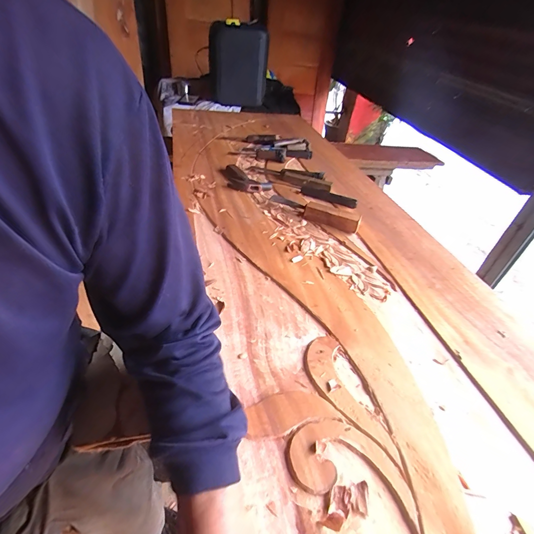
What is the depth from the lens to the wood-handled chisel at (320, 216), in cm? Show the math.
Edges: (270, 198), (358, 226)
True size across the line of sight ≈ 22.3 cm
Apparent size = √((358 - 270)² + (226 - 198)²) = 92 px
Focal length ≈ 310 px
Depth = focal length × true size / apparent size = 310 × 22.3 / 92 = 75.1 cm
